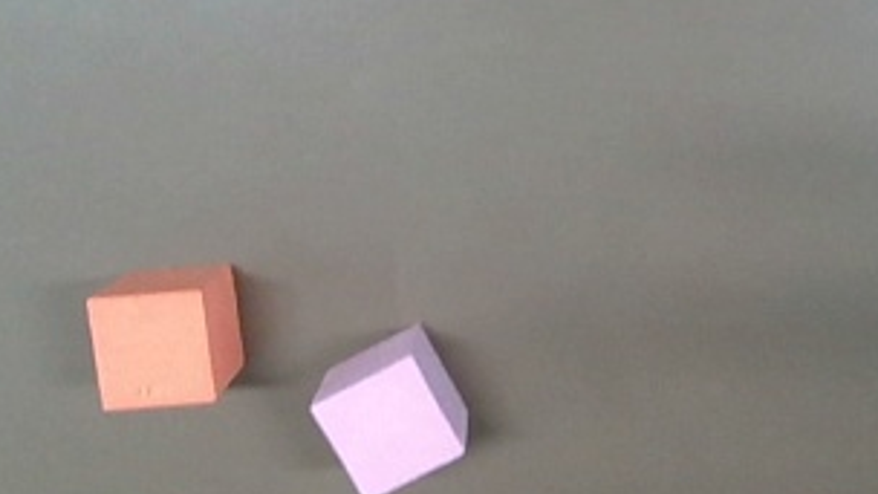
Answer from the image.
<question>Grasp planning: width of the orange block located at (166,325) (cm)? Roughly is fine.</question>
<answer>7</answer>
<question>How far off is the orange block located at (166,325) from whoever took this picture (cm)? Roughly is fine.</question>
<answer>57</answer>
